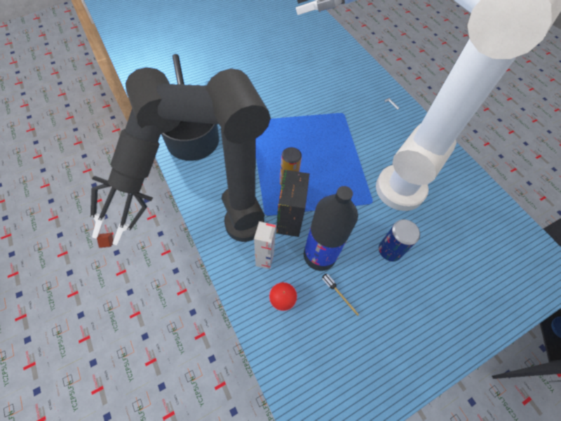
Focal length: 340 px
[request] What distance separates the box at (x=292, y=203) from the camera?
A) 0.77 m
B) 3.56 m
C) 0.36 m
D) 1.66 m
[reply] A
[request] The screwdriver at (x=333, y=286) and the box at (x=292, y=203): distance?
A) 0.65 m
B) 0.39 m
C) 0.24 m
D) 0.14 m
[reply] C
[request] is the screwdriver at (x=333, y=286) behind the cube at (x=105, y=240) depth-wise
A) Yes
B) No
[reply] A
[request] Work out how much farther the spot at (x=53, y=172) lies from the camera than the spot at (x=235, y=139) does.
A) 0.79 m
B) 1.47 m
[reply] B
